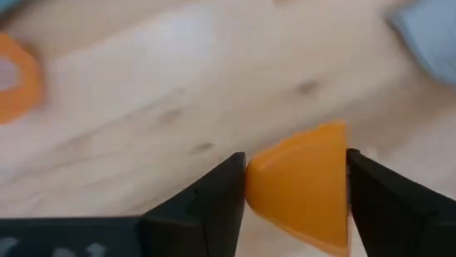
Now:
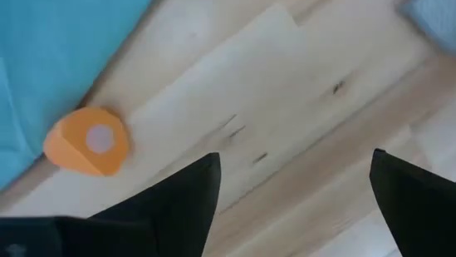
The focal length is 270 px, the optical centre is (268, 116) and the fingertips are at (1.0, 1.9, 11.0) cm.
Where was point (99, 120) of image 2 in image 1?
[6, 53]
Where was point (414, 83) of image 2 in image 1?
[391, 101]
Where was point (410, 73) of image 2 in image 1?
[388, 91]
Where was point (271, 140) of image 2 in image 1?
[219, 129]
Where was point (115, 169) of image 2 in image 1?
[12, 116]
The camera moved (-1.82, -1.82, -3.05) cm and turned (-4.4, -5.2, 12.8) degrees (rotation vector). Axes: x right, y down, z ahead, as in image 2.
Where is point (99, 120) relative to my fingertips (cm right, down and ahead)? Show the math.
In image 1: (6, 53)
Lens distortion: small
Corrected for the turn = (6, 53) rotated by (4.4, 5.2, -12.8) degrees = (38, 90)
Parallax in x = 38 - 99 = -61 px
Pixels from centre = 38 - 268 = -230 px
Depth = (focal length * move right - pixels from centre * move ahead) / parallax = (270 * (-1.82) - (-230) * (-3.05)) / (-61) = (-491.4 - 701.5) / (-61) = -1192.9 / (-61) = 19.6 cm
Right of the camera = (x - centre x) * depth / focal length = (99 - 268) * 19.6 / 270 = -12.3 cm
Down from the camera = (y - centre y) * depth / focal length = (120 - 116) * 19.6 / 270 = 0.3 cm
Offset = (right, down, depth) - fingertips = (-12.3, 0.3, 19.6) - (1.0, 1.9, 11.0) = (-13.3, -1.6, 8.6) cm
Would the fingertips close on that exact spot? no
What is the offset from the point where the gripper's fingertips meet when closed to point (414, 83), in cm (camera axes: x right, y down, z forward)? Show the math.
In image 1: (391, 101)
Lens distortion: small
Corrected for the turn = (391, 101) rotated by (4.4, 5.2, -12.8) degrees = (414, 48)
Parallax in y = 48 - 83 = -35 px
Pixels from centre = 48 - 116 = -68 px
Depth = (focal length * move down - pixels from centre * move ahead) / parallax = (270 * (-1.82) - (-68) * (-3.05)) / (-35) = (-491.4 - 207.4) / (-35) = -698.8 / (-35) = 20.0 cm
Right of the camera ≈ 11.0 cm
Down from the camera ≈ -2.5 cm
Offset = (right, down, depth) - fingertips = (11.0, -2.5, 20.0) - (1.0, 1.9, 11.0) = (10.0, -4.4, 9.0) cm
Would the fingertips close on that exact spot? no
